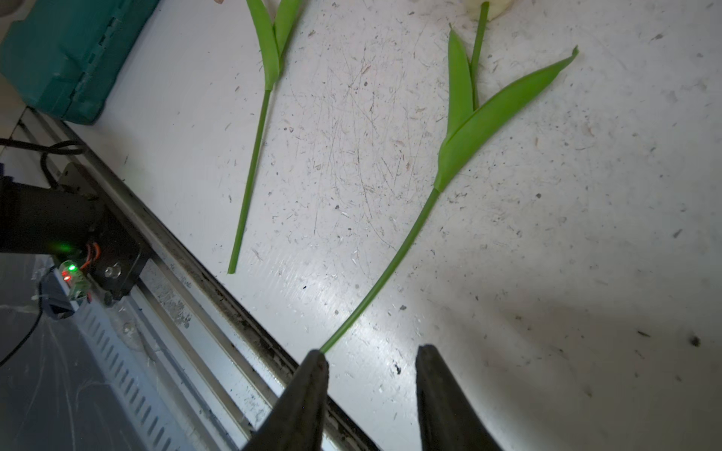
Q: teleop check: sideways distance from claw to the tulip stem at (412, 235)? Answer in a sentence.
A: The off-center distance of the tulip stem at (412, 235) from the gripper centerline is 31 millimeters right.
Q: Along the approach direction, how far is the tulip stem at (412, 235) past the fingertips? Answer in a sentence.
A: The along-axis distance from the fingertips to the tulip stem at (412, 235) works out to 95 millimeters.
